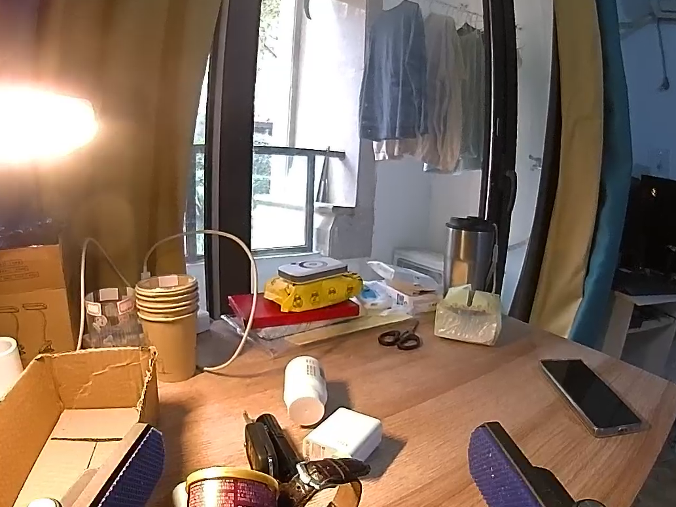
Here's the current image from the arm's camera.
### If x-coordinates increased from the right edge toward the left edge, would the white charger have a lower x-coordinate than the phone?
no

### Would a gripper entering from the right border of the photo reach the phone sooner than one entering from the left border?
yes

